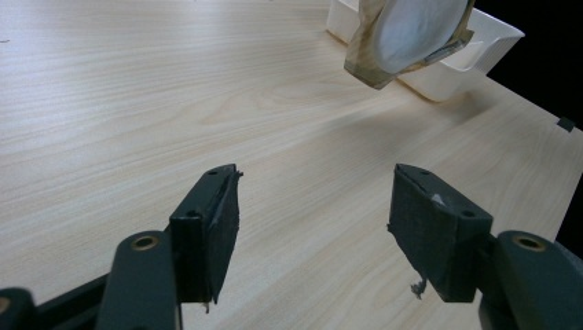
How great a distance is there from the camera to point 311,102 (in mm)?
308

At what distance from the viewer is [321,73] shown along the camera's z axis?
14.16 inches

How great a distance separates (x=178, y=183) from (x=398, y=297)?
15.5cm

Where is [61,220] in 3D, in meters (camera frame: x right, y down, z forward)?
(-0.122, 0.029, 0.157)

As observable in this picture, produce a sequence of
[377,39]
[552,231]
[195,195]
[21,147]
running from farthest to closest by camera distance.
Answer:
[552,231], [377,39], [21,147], [195,195]

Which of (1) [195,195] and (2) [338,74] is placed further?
(2) [338,74]

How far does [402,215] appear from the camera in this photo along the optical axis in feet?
0.31

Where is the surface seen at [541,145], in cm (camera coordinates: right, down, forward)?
(32.5, -2.6, 38.5)

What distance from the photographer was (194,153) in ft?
0.71

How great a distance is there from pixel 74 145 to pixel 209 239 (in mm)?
175

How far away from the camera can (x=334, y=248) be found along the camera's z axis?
19.2 centimetres

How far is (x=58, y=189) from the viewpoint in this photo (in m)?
0.17

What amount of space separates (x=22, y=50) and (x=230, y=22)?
0.736 feet

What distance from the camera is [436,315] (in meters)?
0.18

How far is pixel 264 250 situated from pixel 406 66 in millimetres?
197

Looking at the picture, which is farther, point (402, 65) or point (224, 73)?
point (224, 73)

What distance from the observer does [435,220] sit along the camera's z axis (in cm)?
7.6
